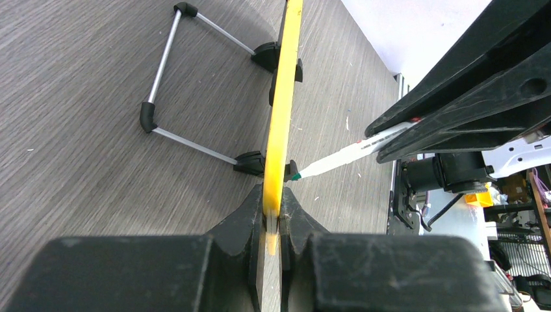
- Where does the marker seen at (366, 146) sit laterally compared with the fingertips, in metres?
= right: 0.057
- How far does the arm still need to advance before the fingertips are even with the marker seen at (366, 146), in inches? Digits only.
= 1.2
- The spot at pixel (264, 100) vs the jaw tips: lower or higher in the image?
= higher
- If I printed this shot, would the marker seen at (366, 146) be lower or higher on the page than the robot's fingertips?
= higher
